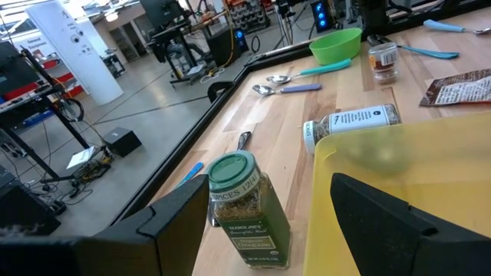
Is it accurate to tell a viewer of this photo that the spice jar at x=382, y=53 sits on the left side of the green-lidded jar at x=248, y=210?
no

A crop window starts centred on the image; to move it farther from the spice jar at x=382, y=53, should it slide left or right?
left

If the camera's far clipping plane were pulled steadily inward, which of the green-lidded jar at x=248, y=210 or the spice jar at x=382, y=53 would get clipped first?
the spice jar

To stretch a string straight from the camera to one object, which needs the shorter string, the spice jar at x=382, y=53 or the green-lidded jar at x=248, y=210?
the green-lidded jar

